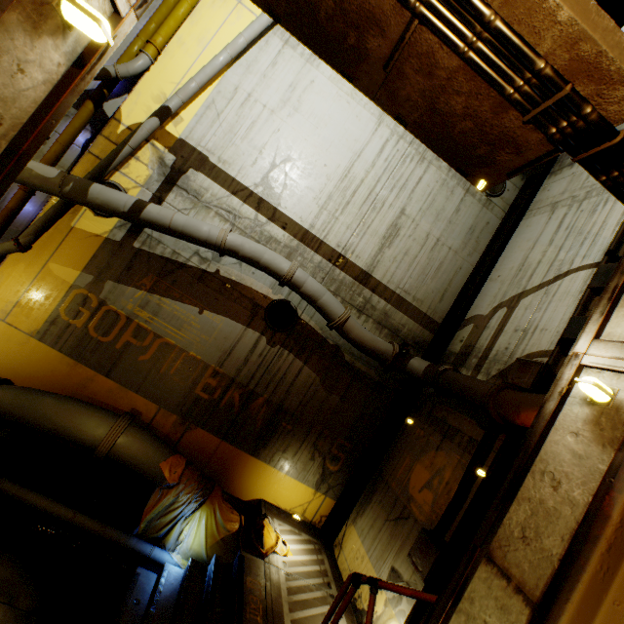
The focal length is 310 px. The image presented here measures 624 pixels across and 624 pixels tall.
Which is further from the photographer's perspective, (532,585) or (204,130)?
(204,130)

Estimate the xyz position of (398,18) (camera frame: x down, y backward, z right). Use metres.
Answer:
(-2.88, -3.05, 0.84)

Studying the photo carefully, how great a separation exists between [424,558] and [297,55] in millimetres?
10928

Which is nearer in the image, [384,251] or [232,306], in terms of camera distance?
[232,306]

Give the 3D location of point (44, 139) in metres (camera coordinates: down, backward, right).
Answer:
(-0.88, -1.60, -1.38)

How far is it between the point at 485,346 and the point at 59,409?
868 cm

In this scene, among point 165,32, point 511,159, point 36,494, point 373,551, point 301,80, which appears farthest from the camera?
point 301,80

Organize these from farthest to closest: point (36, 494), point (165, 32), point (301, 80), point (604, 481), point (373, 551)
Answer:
point (301, 80) → point (165, 32) → point (373, 551) → point (36, 494) → point (604, 481)

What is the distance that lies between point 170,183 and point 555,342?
8515 mm

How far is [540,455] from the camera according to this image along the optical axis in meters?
2.12

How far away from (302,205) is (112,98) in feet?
16.6

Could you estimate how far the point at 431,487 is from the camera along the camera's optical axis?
603cm

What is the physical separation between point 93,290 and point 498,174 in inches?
313

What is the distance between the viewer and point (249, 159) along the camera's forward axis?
7.54 metres

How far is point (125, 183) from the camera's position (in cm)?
704

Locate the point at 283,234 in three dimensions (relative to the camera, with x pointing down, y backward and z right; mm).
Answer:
(-1920, -7727, -712)

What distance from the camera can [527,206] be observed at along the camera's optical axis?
27.8 ft

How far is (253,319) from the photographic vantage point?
7617 mm

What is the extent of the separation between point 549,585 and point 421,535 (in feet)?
14.7

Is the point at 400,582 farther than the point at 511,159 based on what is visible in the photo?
Yes

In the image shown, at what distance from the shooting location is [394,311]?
8.32 metres

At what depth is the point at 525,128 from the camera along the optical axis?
3.31 m

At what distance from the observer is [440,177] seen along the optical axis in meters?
8.51
